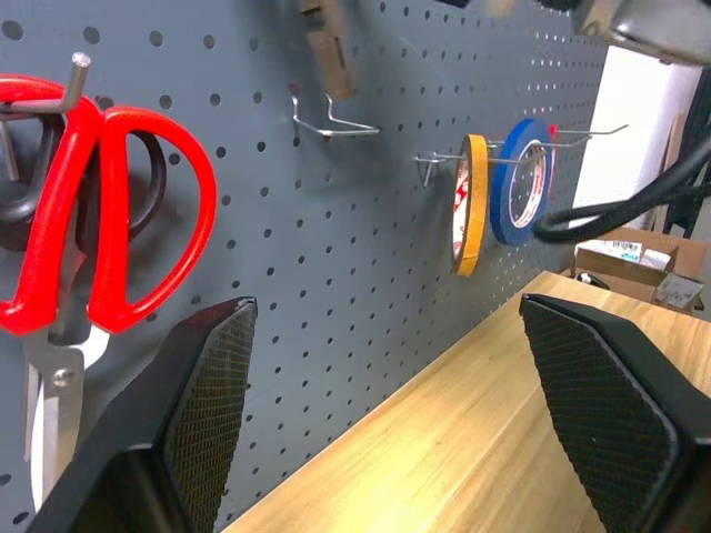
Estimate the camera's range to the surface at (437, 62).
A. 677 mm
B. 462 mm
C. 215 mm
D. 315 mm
D
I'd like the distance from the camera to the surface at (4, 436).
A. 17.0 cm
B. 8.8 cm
A
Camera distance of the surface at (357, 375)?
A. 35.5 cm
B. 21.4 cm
A
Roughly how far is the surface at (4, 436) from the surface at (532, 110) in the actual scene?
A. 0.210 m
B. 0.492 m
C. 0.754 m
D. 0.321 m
B
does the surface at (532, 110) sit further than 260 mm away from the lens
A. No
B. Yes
B
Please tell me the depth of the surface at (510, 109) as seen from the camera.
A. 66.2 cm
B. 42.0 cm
B
